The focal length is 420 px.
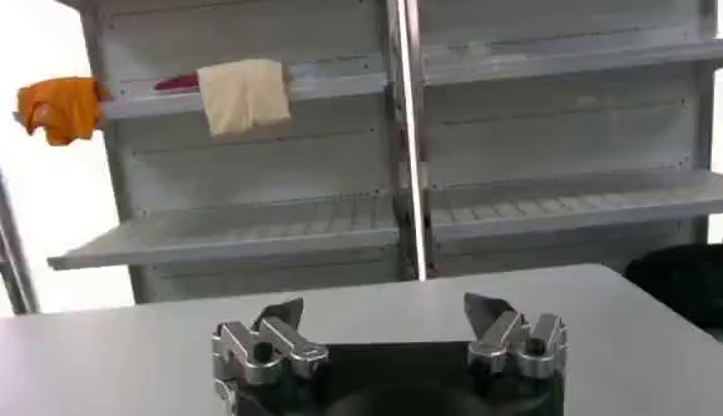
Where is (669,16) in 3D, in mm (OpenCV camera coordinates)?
(946, -585, 1244)

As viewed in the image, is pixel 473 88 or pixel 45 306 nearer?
pixel 473 88

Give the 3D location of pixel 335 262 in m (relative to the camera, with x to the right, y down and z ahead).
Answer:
(-0.089, 0.186, 1.412)

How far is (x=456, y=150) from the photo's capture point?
1.352 meters

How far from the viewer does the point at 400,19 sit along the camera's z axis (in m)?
0.801

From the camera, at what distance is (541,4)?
4.144 ft

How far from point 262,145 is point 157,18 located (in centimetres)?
50.2

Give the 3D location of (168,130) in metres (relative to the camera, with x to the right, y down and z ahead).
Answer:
(-0.622, -0.247, 1.362)

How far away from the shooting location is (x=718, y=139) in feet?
4.269

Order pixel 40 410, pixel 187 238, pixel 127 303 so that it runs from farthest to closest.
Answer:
pixel 127 303 > pixel 187 238 > pixel 40 410

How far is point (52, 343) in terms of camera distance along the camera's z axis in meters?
0.501

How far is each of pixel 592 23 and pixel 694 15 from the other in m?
0.303

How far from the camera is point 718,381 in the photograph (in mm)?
320

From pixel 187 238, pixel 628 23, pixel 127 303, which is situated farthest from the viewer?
pixel 127 303

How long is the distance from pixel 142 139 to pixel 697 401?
1492 mm

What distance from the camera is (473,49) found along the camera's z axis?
1311mm

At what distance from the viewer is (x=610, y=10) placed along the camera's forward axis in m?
1.255

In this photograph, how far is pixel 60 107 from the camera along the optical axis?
983 millimetres

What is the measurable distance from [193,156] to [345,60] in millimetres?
581

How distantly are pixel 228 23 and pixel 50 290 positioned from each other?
4.604 feet

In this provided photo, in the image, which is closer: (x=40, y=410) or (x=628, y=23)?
(x=40, y=410)

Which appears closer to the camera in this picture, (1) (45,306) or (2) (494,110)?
(2) (494,110)

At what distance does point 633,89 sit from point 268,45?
45.57 inches
